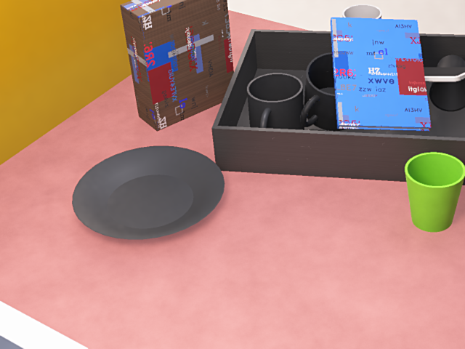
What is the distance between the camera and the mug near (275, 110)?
1.35 meters or so.
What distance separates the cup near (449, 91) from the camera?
That's 1.45 meters.
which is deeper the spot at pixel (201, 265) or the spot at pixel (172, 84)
I think the spot at pixel (172, 84).
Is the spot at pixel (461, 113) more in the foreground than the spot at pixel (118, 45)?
Yes
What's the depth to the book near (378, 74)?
Roughly 1.34 meters from the viewpoint.
